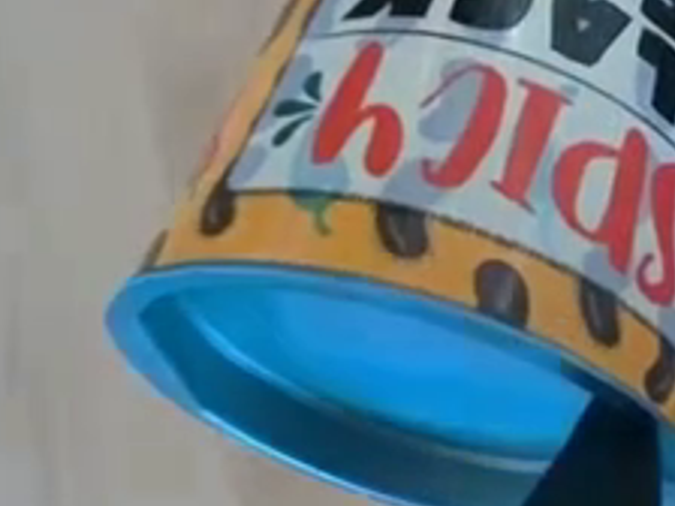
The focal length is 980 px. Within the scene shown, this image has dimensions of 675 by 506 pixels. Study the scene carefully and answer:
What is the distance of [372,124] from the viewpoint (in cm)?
9.1

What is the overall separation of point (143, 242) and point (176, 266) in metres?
0.247

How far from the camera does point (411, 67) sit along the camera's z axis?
0.093 metres

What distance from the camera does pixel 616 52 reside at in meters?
0.094

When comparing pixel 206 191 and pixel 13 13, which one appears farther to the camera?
pixel 13 13

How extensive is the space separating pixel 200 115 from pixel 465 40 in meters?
0.246

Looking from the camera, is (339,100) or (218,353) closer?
(339,100)

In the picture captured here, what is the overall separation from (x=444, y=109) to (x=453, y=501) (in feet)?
0.210

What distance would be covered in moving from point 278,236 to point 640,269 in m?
0.033

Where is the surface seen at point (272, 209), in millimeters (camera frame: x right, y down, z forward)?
(-5, -4, 91)

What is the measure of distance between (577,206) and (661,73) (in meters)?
0.020

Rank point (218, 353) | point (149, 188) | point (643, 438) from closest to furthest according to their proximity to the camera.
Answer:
point (643, 438)
point (218, 353)
point (149, 188)

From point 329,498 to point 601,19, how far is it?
0.844 ft

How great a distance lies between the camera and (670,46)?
0.318ft

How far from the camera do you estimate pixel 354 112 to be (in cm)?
9.2

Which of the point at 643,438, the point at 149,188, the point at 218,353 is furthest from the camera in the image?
the point at 149,188

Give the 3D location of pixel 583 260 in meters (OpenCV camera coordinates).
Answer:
(0.022, 0.001, 0.085)

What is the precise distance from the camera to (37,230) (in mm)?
345

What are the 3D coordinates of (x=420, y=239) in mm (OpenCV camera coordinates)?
(7, -1, 85)

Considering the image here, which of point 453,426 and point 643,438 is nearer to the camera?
point 643,438

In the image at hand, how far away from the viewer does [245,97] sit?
10.7 centimetres

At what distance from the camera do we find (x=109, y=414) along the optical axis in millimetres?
343

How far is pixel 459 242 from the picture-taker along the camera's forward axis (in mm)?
84
